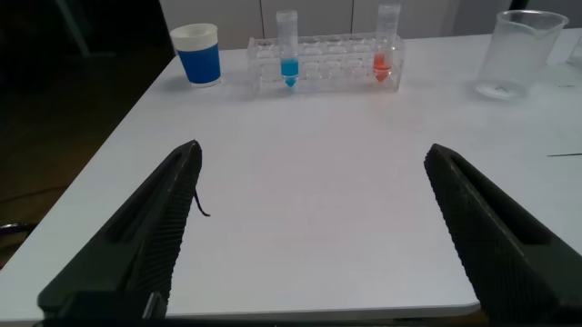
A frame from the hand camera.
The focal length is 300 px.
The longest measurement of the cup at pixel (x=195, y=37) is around 104 millimeters.
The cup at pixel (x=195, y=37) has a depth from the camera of 460 millimeters.
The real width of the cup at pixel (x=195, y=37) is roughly 63 millimeters.
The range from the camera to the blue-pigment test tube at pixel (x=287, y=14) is 419 millimeters.
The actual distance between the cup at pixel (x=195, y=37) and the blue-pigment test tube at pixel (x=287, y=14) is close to 152 millimeters.
